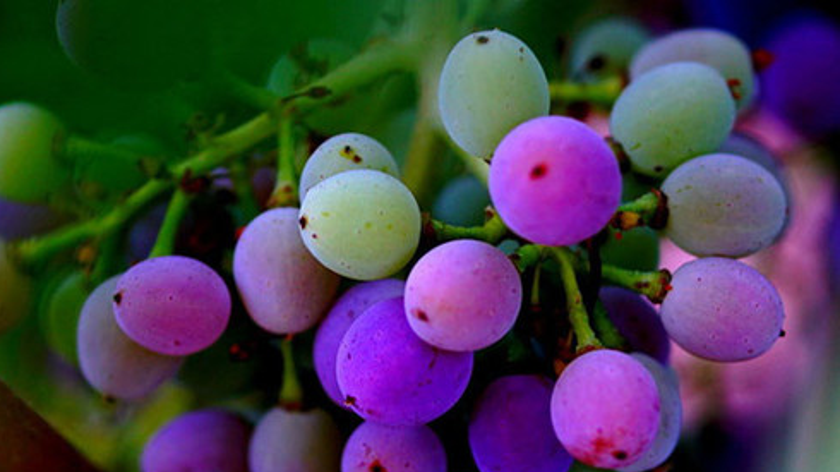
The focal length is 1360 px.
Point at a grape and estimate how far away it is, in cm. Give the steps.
Pixel: (398, 369)
Edge pixels: (343, 337), (455, 402)
Size in pixels = √((455 - 343)² + (402 - 337)²) = 129 px
True size ≈ 1.4 cm
Distance = focal length × true size / size in pixels = 1360 × 1.4 / 129 = 14.8 cm
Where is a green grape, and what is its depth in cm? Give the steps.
Pixel: (360, 223)
Edge pixels: (300, 213), (420, 234)
Size in pixels = √((420 - 300)² + (234 - 213)²) = 122 px
True size ≈ 1.3 cm
Distance = focal length × true size / size in pixels = 1360 × 1.3 / 122 = 14.5 cm
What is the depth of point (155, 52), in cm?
17.2
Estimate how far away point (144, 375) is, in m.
0.175
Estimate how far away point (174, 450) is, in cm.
18.6
